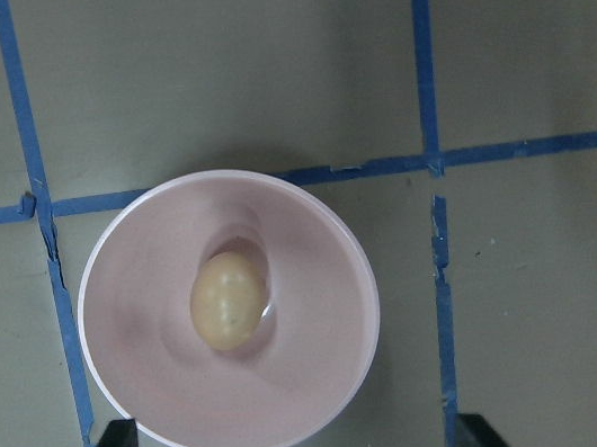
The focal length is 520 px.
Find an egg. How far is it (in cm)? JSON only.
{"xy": [229, 296], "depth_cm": 29.1}
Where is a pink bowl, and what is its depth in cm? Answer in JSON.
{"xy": [251, 400], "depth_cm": 30.3}
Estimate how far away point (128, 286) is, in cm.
29.9
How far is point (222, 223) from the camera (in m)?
0.312
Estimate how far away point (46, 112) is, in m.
0.306
